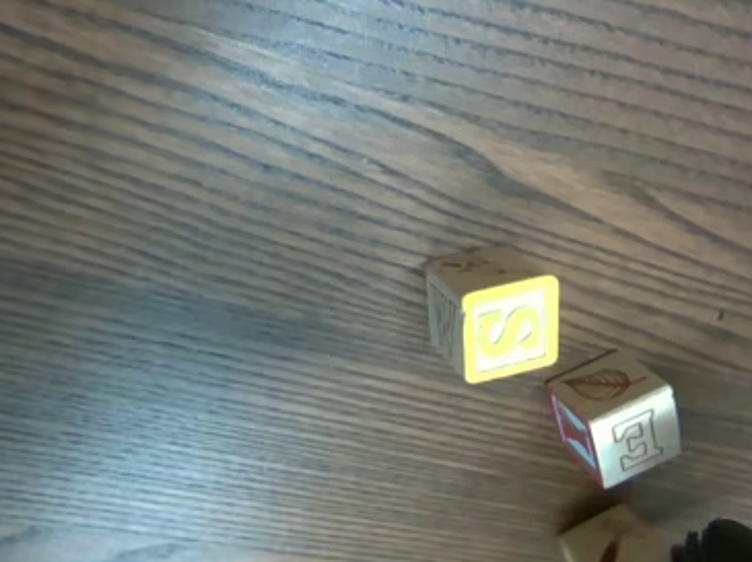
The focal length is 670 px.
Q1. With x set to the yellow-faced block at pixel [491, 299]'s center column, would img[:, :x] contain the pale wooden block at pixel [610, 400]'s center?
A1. no

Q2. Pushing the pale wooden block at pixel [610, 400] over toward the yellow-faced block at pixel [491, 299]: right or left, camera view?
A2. left

